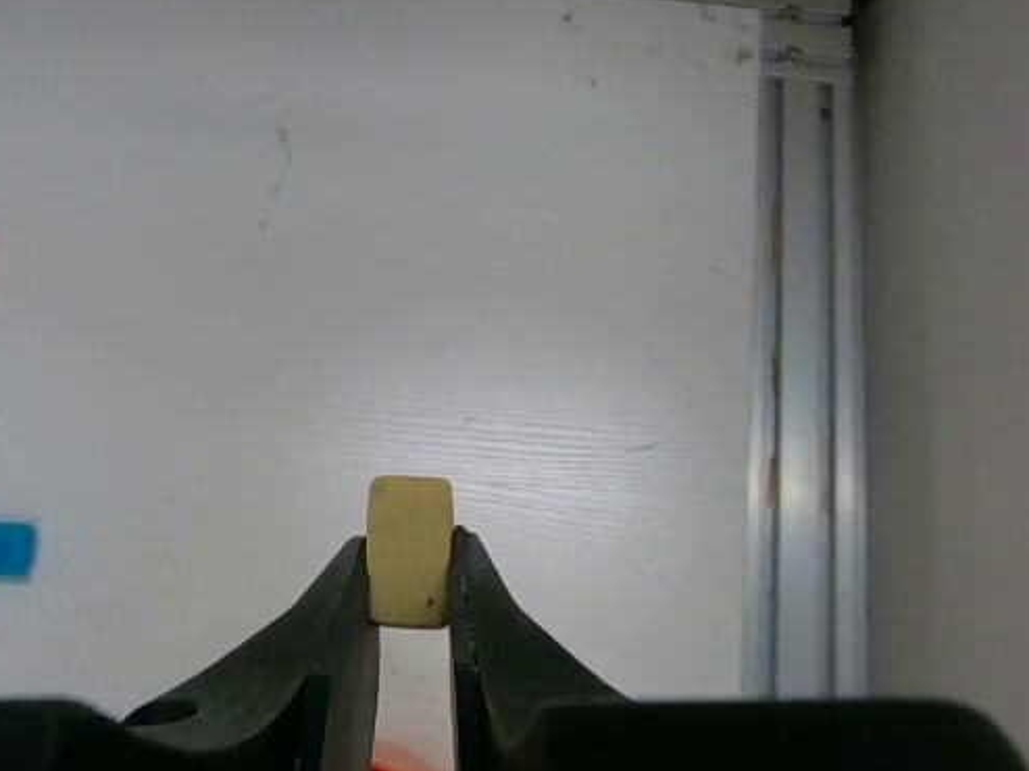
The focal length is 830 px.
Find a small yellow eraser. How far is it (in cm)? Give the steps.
Location: (411, 513)
Endpoints: (410, 478), (410, 626)
Size in the image = 626 − 478 = 148 px
Physical size ≈ 2.3 cm
Distance from the camera = focal length × physical size / size in the image = 830 × 2.3 / 148 = 12.9 cm
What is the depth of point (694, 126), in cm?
45.5
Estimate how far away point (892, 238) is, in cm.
43.6
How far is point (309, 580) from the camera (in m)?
0.40
